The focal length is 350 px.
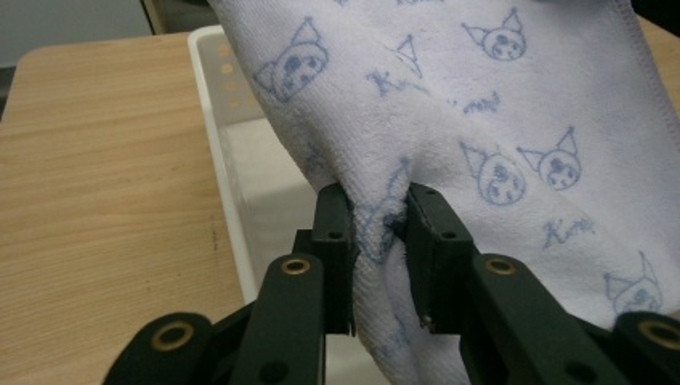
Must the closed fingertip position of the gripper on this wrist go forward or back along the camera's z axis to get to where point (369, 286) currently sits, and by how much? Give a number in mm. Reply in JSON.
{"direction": "back", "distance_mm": 23}

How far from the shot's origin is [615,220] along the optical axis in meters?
0.15

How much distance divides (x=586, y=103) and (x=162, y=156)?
286mm

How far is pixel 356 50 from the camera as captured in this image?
3.91 inches

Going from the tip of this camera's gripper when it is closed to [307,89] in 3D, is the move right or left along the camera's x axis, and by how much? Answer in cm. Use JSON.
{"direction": "left", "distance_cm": 1.9}

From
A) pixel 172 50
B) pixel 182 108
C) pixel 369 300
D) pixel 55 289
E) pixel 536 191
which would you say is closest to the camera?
pixel 369 300

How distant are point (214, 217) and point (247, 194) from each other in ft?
0.10

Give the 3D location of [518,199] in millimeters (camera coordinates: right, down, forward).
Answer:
(59, 2, 114)

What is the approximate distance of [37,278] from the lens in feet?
0.70

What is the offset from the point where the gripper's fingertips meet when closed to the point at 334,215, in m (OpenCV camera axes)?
(-0.011, -0.002, -0.028)

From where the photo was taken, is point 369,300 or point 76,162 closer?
point 369,300

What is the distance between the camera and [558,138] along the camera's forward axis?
6.05 inches

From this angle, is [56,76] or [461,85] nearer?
[461,85]

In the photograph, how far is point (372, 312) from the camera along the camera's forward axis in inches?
3.53

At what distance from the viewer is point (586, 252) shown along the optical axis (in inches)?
4.91

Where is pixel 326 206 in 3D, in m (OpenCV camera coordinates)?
(-0.004, 0.003, 0.090)

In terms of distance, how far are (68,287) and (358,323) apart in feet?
0.69

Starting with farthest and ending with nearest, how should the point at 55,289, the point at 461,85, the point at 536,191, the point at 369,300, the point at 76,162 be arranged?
the point at 76,162 > the point at 55,289 > the point at 461,85 > the point at 536,191 > the point at 369,300

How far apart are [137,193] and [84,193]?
3.8 cm

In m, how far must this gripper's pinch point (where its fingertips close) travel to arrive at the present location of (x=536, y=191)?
0.06

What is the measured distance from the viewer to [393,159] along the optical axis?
9.5 centimetres

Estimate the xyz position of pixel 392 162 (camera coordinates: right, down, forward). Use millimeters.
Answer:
(14, -8, 95)

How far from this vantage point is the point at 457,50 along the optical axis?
0.14 m

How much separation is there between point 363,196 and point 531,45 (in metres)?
0.12

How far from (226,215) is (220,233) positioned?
9.4cm

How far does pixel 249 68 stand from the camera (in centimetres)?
10.3

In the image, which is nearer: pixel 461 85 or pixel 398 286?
pixel 398 286
